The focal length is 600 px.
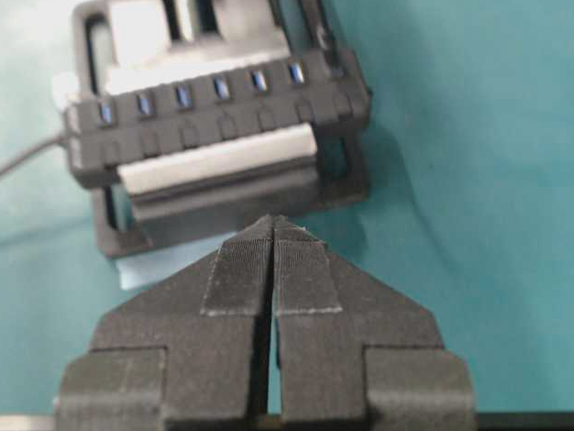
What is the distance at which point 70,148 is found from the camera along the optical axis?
303 mm

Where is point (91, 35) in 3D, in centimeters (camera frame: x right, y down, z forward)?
(-12.8, -11.8, 39.1)

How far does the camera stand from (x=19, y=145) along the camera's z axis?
14.53 inches

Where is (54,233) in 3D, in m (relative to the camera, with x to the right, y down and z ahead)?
(-0.137, 0.011, 0.350)

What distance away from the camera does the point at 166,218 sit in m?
0.311

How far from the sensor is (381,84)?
375 millimetres

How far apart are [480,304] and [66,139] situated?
23.9 centimetres

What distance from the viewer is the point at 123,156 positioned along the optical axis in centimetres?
30.1

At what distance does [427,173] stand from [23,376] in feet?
0.841

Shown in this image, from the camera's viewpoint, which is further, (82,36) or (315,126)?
(82,36)

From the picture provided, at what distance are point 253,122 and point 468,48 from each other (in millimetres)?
164

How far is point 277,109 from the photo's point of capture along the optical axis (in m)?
0.308

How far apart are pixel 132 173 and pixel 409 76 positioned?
18.6 cm

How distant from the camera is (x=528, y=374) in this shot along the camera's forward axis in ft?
1.038

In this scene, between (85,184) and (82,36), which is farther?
(82,36)

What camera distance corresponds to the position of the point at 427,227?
34.4 centimetres

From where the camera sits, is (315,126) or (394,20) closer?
(315,126)

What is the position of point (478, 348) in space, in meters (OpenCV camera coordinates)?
(0.103, 0.072, 0.322)

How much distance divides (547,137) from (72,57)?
0.304 m

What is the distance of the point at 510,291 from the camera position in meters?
0.332
